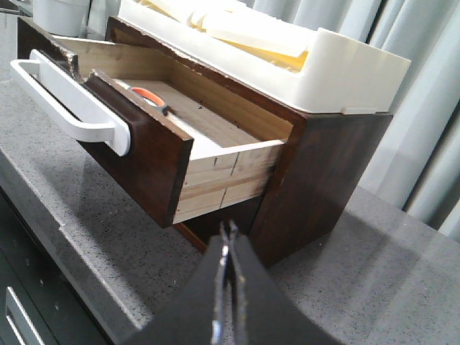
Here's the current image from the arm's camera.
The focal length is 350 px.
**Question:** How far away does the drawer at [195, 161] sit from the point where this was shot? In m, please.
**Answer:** 0.265

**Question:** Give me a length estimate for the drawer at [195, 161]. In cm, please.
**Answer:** 32.4

